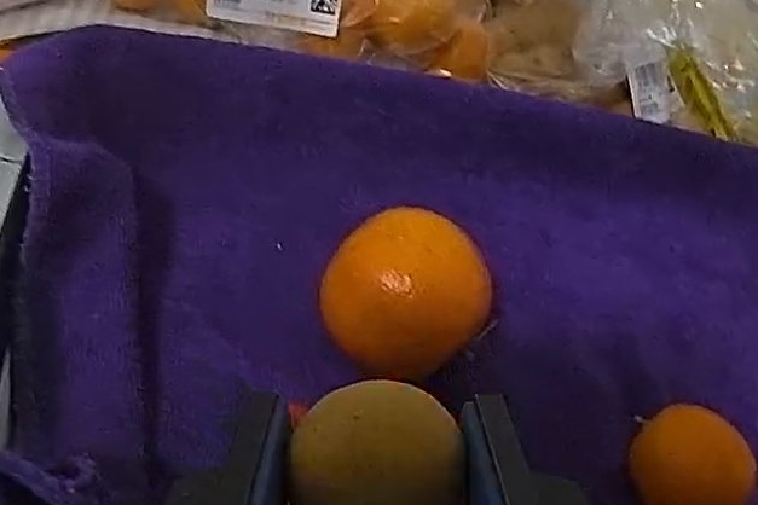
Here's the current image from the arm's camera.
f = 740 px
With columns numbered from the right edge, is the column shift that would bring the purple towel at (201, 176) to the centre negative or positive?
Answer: Negative.
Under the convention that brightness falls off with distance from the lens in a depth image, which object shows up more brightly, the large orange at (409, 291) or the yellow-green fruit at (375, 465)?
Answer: The yellow-green fruit.
